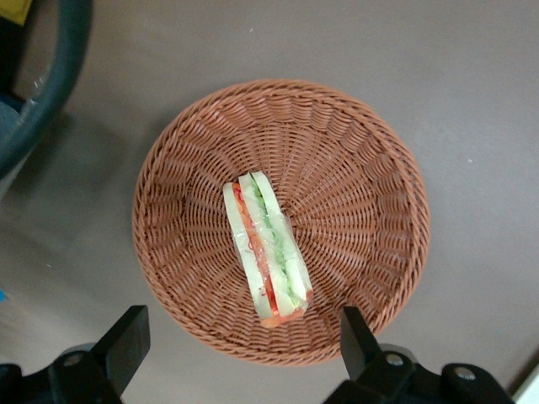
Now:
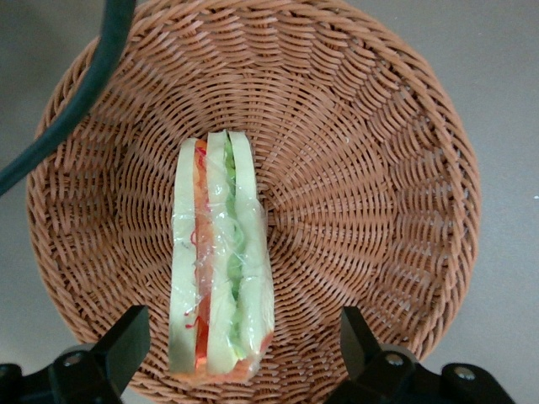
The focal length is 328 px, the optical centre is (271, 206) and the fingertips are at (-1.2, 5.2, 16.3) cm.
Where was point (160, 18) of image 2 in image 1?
[194, 118]
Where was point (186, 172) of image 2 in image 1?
[232, 207]
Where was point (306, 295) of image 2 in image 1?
[330, 267]
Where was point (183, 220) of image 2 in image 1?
[240, 237]
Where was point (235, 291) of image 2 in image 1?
[284, 269]
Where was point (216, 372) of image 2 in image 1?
[285, 314]
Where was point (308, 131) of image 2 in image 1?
[302, 158]
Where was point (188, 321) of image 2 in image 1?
[262, 292]
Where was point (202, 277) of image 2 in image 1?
[262, 266]
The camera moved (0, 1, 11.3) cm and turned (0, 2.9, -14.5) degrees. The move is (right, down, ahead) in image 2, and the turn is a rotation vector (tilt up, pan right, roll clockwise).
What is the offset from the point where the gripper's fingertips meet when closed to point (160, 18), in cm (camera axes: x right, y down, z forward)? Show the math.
Same point in image 1: (194, 118)
Lens distortion: small
With the camera's turn undone = (194, 118) rotated by (0, -2.9, 14.5) degrees = (201, 98)
Shift in y = 98 - 18 = 80 px
Pixels from centre = 98 - 206 = -108 px
Depth = (focal length * move down - pixels from centre * move ahead) / shift = (328 * 1 - (-108) * 11.3) / 80 = (328 - (-1220.4)) / 80 = 1548.4 / 80 = 19.4 cm
Right of the camera ≈ -6.7 cm
Down from the camera ≈ -11.2 cm
Offset = (right, down, depth) - fingertips = (-6.7, -11.2, 19.4) - (-1.2, 5.2, 16.3) = (-5.5, -16.4, 3.1) cm
Would closing now pinch that exact spot? no
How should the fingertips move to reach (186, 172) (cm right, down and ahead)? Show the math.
Same point in image 1: (232, 207)
Lens distortion: small
With the camera's turn undone = (232, 207) rotated by (0, -2.9, 14.5) degrees = (216, 195)
Shift in x = 216 - 186 = 30 px
Pixels from centre = 216 - 271 = -55 px
Depth = (focal length * move right - pixels from centre * move ahead) / shift = (328 * 0 - (-55) * 11.3) / 30 = (0 - (-621.5)) / 30 = 621.5 / 30 = 20.7 cm
Right of the camera = (x - centre x) * depth / focal length = (186 - 271) * 20.7 / 328 = -5.4 cm
Down from the camera = (y - centre y) * depth / focal length = (172 - 206) * 20.7 / 328 = -2.1 cm
Offset = (right, down, depth) - fingertips = (-5.4, -2.1, 20.7) - (-1.2, 5.2, 16.3) = (-4.2, -7.3, 4.4) cm
Would closing now pinch that exact spot? no
